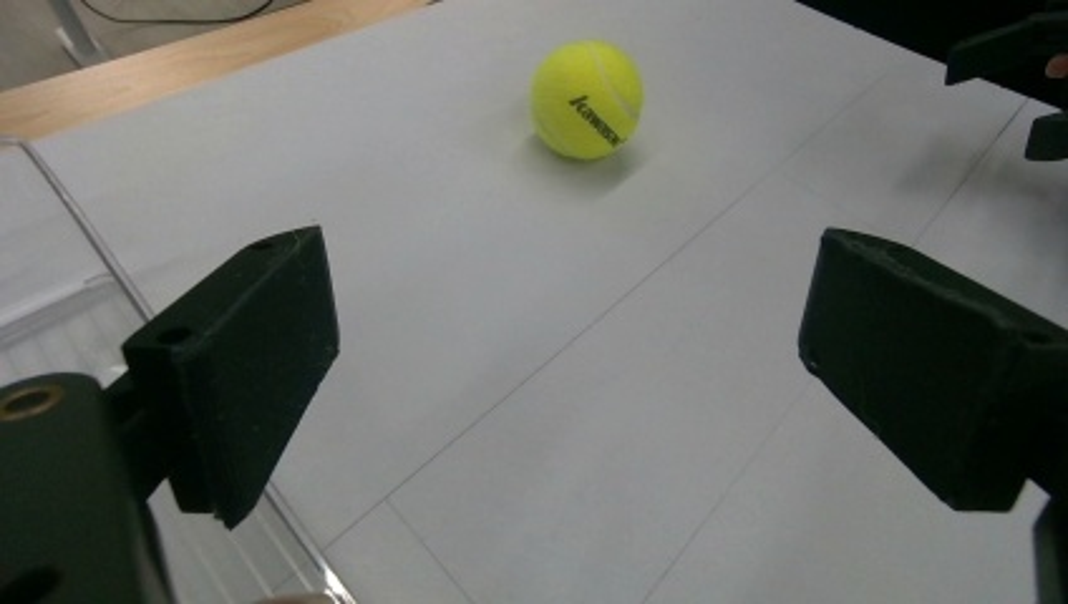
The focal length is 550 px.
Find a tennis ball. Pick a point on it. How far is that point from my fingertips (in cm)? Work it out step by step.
Where the fingertips would meet: pixel (558, 278), depth ≈ 10.8 cm
Tennis ball: pixel (588, 94), depth ≈ 29.3 cm
Forward = object depth − fingertip depth = 29.3 − 10.8 = 18.5 cm
Right of the fingertips ≈ 2.4 cm
Down from the fingertips ≈ -10.7 cm
Total distance = √(forward² + right² + down²) = √(18.5² + 2.4² + (-10.7)²) = 21.5 cm
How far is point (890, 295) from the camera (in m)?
0.077
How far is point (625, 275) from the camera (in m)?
0.286
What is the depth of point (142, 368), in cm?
6.3
